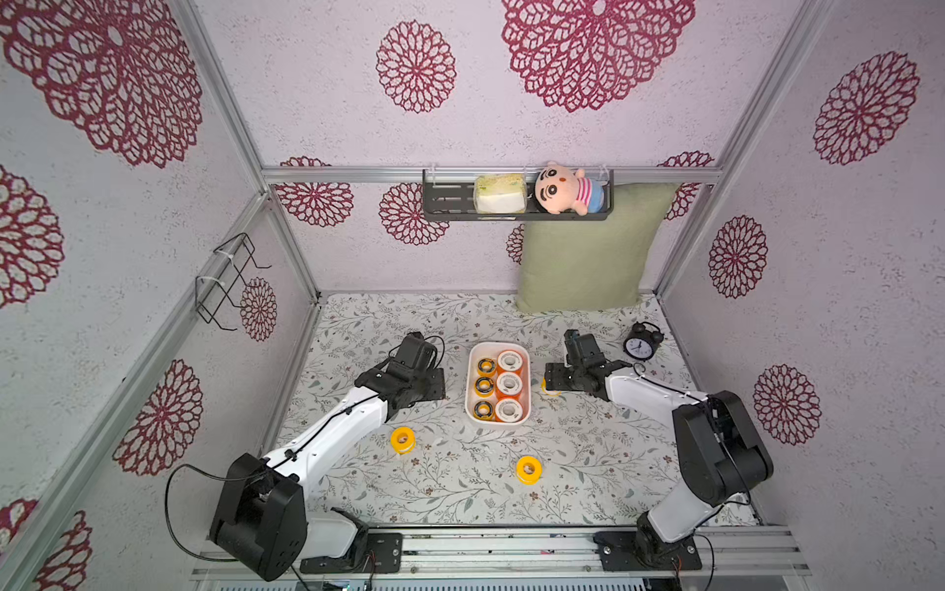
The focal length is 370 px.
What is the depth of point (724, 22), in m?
0.737
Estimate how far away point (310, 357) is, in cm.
108.8
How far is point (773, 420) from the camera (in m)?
0.829
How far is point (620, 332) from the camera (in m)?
1.133
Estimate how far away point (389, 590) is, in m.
0.722
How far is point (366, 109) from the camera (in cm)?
84.5
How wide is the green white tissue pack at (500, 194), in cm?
13.2
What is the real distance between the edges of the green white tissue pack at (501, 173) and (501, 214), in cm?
10.4
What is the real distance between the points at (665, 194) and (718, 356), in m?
0.463
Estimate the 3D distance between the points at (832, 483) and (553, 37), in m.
1.031
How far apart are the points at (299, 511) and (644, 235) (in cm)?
99.2
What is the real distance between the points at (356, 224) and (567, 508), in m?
0.938
